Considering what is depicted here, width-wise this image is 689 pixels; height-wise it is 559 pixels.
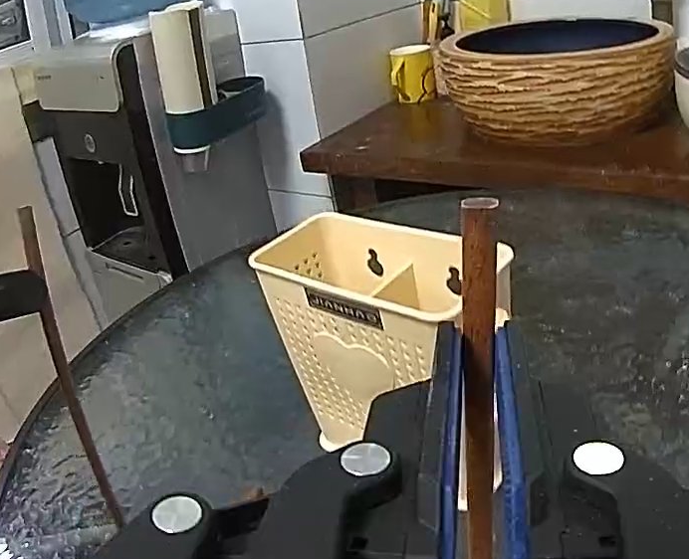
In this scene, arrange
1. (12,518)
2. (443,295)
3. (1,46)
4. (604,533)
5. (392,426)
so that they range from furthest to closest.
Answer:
(1,46) → (12,518) → (443,295) → (392,426) → (604,533)

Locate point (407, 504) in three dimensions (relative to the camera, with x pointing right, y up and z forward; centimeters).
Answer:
(0.7, -3.0, 7.8)

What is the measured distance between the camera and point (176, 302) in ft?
2.175

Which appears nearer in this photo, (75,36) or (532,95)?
(532,95)

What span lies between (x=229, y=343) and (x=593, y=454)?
521mm

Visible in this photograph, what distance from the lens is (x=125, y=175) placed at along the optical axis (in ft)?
3.450

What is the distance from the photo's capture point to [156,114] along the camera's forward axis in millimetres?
967

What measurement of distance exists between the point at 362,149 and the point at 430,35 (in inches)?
14.89

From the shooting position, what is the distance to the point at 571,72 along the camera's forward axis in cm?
73.6

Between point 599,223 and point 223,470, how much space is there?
46.6 cm

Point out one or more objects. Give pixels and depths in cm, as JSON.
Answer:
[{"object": "holder", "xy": [354, 325], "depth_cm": 32.2}]

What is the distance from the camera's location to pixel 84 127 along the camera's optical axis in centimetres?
102.8

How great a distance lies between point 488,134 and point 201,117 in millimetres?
457

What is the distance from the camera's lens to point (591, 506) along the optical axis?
0.073 meters

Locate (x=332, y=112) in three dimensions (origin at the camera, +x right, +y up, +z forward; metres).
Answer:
(-0.027, 0.301, 1.092)

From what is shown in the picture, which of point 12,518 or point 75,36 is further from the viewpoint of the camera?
point 75,36

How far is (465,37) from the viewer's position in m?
0.979

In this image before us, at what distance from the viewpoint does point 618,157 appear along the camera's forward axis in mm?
765
